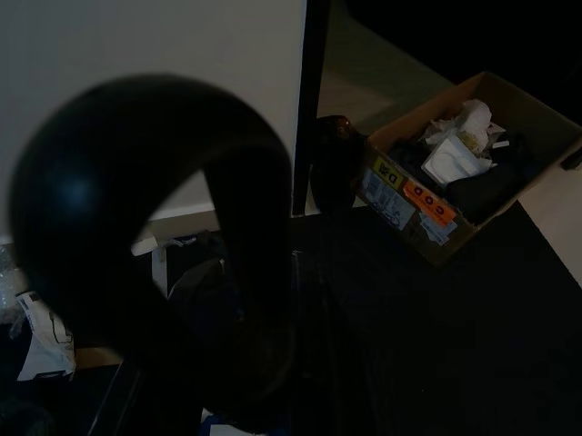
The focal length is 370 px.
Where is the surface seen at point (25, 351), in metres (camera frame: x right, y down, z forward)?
(-0.441, 0.229, 0.613)

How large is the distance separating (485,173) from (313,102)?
0.39 m

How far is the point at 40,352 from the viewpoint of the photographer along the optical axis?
603mm

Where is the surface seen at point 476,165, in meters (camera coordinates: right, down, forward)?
(0.366, -0.095, 0.719)

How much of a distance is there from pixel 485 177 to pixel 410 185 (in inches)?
6.58

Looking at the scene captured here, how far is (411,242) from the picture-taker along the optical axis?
76.8 cm

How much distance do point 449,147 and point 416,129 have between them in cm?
13.9

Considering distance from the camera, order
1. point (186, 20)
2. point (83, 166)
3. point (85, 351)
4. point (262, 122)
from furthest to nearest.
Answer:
point (85, 351), point (186, 20), point (262, 122), point (83, 166)

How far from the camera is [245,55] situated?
1.608 feet

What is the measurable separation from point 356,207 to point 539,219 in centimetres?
42.3

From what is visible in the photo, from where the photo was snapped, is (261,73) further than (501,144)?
No

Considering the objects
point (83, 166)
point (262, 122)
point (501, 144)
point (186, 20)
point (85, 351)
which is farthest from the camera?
point (501, 144)

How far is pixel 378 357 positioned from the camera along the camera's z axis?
25.61 inches

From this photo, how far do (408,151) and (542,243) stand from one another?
0.36m

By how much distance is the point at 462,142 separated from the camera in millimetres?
756

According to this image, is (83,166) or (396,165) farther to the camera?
(396,165)

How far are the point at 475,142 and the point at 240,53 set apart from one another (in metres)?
0.54

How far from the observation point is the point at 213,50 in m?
0.47

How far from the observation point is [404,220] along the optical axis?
2.456ft

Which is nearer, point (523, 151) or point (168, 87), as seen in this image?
point (168, 87)

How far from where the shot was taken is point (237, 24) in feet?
1.48

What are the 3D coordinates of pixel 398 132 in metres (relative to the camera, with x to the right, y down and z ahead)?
(0.234, -0.176, 0.786)

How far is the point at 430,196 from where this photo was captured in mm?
660
